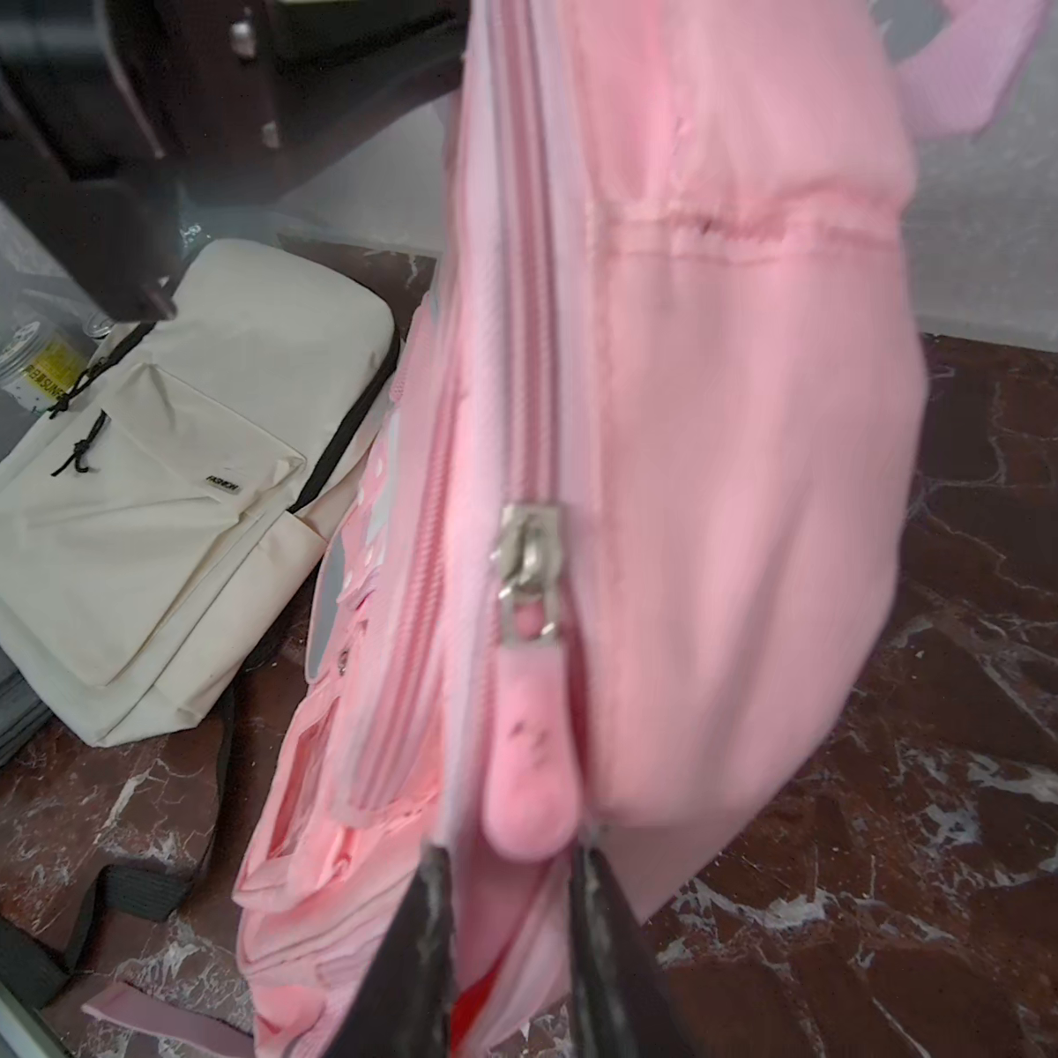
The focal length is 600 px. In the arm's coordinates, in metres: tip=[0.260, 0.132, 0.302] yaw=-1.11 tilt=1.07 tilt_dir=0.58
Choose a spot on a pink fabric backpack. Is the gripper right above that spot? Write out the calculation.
Pink fabric backpack: at (619, 306)
Where the gripper would land: (512, 872)
Offset right in the picture ≈ 0.025 m
Offset up in the picture ≈ 0.060 m
Picture right, in the arm's axes = (cos(yaw), sin(yaw)) = (cos(-1.11), sin(-1.11)) = (0.445, -0.896)
Picture up, in the arm's axes = (-sin(yaw), cos(yaw)) = (0.896, 0.445)
Move = offset right * picture right + offset up * picture up = 0.025 * (0.445, -0.896) + 0.060 * (0.896, 0.445) = (0.065, 0.004) m
New position = tip + move = (0.260, 0.132) + (0.065, 0.004) = (0.325, 0.136) m
Length of the move = sqrt(0.065^2 + 0.004^2) = 0.065 m
Lined up (within 0.02 m)? 0.065 >= 0.02, so no
